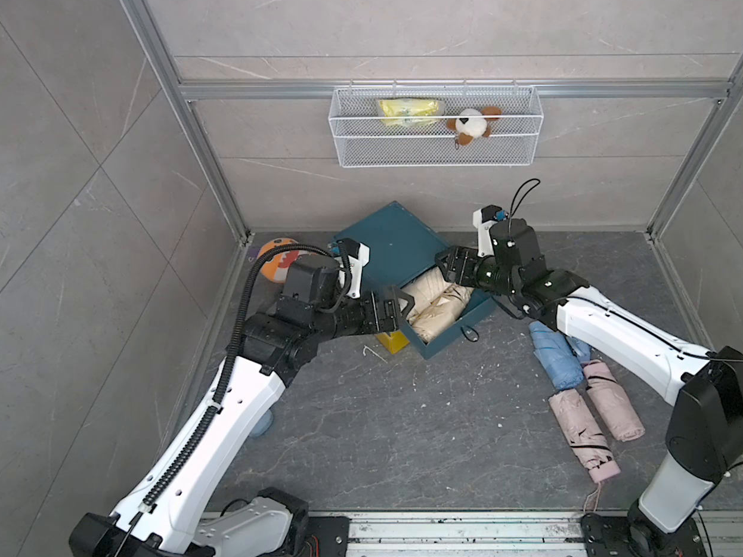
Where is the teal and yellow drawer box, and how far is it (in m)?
(401, 245), 0.894 m
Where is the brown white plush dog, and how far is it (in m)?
(471, 123), 0.870 m
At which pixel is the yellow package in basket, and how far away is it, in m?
(393, 111), 0.854 m
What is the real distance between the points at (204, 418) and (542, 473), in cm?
63.7
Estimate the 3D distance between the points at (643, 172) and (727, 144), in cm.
18.5
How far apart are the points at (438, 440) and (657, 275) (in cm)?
72.2
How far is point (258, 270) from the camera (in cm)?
55.8
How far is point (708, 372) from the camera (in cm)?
48.7
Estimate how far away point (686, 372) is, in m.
0.474
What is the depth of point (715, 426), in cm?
45.3
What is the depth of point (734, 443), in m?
0.474
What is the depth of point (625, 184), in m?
1.154
